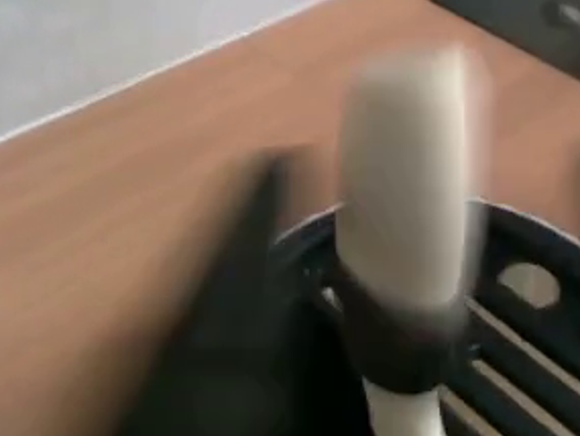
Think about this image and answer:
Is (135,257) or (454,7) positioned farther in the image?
(454,7)

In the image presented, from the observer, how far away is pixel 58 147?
581 millimetres

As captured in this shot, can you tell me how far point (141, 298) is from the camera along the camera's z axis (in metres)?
0.463

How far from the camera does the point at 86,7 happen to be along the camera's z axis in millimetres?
581

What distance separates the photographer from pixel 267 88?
24.25 inches

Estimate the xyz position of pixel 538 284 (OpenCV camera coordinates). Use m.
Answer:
(0.079, 0.021, 0.204)

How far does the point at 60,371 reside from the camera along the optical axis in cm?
43.1

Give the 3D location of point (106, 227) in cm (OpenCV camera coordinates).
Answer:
(-13.3, 0.6, 51.3)

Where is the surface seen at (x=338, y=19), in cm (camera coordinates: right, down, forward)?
(5.1, -20.9, 69.0)

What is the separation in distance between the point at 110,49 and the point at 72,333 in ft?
0.919

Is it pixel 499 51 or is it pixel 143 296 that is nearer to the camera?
pixel 143 296

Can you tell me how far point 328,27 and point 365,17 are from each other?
0.042 metres

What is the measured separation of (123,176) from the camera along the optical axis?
21.57 inches

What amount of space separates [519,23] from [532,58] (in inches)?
2.50

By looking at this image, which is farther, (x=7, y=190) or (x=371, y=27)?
(x=371, y=27)

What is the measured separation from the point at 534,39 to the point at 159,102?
0.366 m

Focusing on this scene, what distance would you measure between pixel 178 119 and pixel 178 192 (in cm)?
9.4

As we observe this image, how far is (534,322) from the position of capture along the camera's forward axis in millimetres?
193

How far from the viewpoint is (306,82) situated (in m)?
0.616

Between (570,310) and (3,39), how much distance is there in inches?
20.08

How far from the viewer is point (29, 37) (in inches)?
22.44
